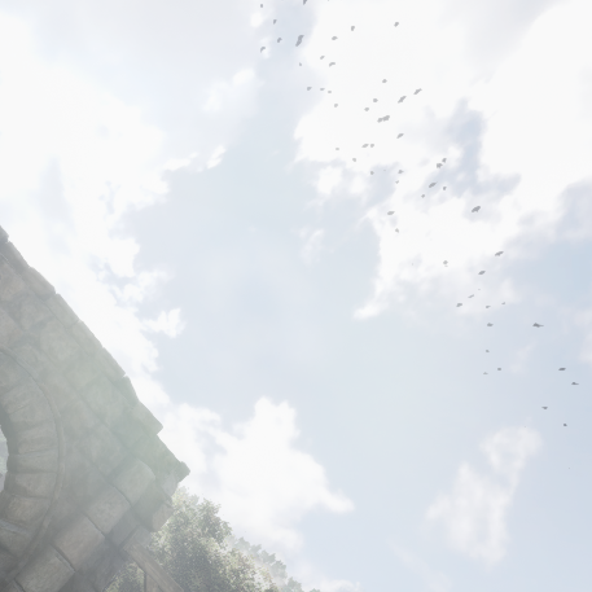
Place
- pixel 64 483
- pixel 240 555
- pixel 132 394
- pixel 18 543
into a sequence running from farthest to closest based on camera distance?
1. pixel 240 555
2. pixel 132 394
3. pixel 64 483
4. pixel 18 543

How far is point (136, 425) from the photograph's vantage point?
802cm

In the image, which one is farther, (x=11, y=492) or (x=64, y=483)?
(x=64, y=483)

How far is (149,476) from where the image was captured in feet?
25.0

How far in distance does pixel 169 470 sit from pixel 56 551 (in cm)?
232

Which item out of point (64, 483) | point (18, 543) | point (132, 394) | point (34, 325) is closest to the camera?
point (18, 543)

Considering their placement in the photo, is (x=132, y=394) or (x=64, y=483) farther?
(x=132, y=394)

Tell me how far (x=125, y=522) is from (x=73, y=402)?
8.01ft

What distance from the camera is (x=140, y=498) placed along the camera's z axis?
7590mm

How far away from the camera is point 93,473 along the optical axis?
7272mm

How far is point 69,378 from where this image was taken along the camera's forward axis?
7.51m

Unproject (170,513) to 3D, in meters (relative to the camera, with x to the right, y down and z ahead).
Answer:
(-2.52, 4.25, 7.78)

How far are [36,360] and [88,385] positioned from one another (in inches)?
41.2

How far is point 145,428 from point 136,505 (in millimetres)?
1422

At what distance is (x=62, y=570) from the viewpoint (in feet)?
20.6

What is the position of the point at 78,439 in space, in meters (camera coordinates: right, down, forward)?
(-4.12, 2.69, 7.28)

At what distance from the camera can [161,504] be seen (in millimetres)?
7759

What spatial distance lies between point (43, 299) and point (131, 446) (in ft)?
11.1

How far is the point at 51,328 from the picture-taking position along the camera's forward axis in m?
7.59

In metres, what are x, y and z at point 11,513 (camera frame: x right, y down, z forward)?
(-4.73, 3.59, 6.29)

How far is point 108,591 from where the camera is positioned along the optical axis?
43.9 feet

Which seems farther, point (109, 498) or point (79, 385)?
point (79, 385)

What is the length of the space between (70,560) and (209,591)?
31.4 ft
